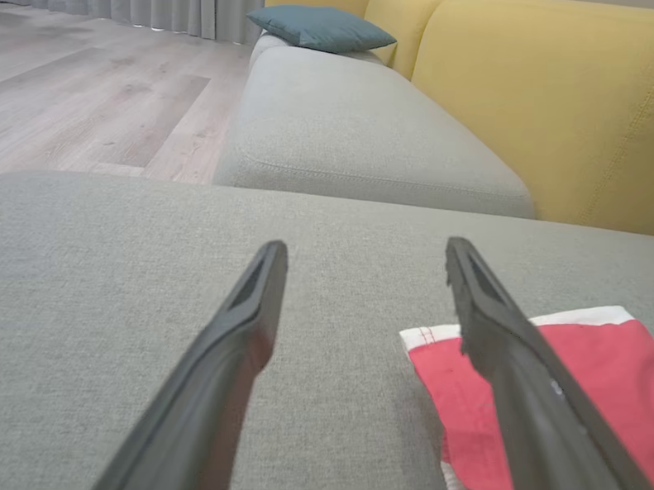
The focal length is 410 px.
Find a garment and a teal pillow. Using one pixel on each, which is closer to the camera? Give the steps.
Garment: at (648, 400), depth ≈ 20.0 cm
Teal pillow: at (321, 28), depth ≈ 158.2 cm
Compare the depths: 20.0 < 158.2
Closer: garment
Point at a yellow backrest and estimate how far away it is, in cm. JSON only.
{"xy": [618, 98], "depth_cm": 63.7}
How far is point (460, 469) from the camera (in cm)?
16.4
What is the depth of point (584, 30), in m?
0.74
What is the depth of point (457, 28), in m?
1.26
